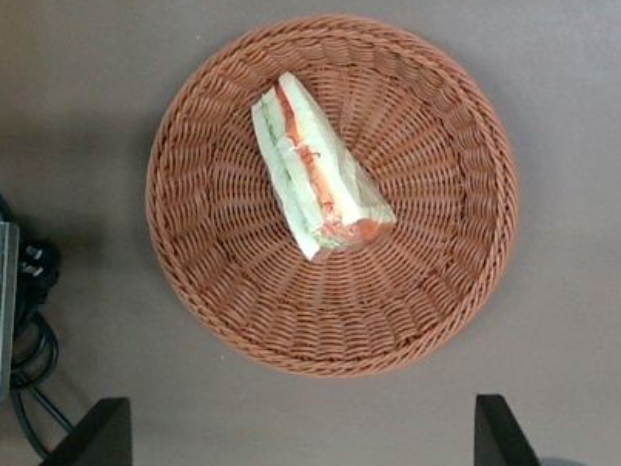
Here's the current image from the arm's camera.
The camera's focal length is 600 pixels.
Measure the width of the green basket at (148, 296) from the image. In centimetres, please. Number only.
Not in the image.

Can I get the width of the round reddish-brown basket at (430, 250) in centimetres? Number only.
28.9

